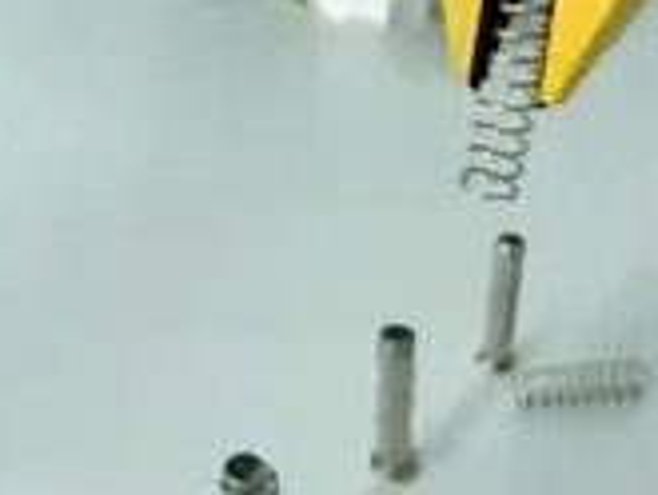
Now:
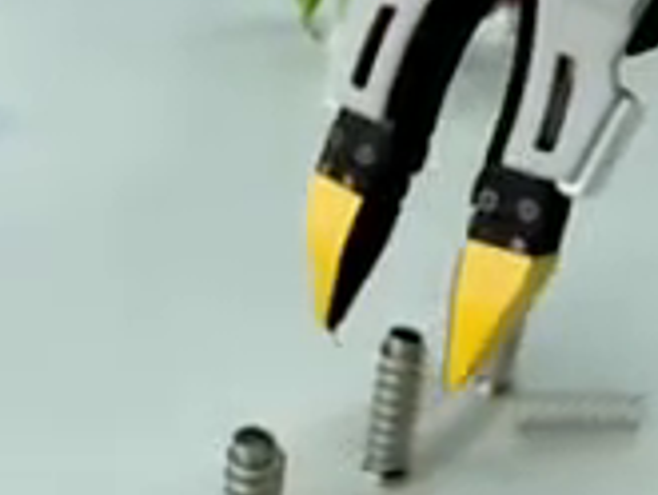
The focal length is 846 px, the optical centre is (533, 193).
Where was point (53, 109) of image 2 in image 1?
[40, 113]
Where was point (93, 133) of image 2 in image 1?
[81, 134]
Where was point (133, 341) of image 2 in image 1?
[134, 355]
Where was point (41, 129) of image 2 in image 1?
[29, 137]
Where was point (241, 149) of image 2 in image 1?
[237, 126]
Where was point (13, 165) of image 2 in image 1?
[4, 180]
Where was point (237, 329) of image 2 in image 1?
[236, 330]
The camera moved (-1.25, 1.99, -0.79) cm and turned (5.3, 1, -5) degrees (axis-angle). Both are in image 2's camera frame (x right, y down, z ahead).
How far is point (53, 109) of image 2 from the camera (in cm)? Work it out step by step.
In image 1: (40, 113)
Lens distortion: too large to triangulate
Estimated depth: about 50.7 cm
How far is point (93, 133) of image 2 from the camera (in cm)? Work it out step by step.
In image 1: (81, 134)
Lens distortion: too large to triangulate
Estimated depth: about 48.7 cm
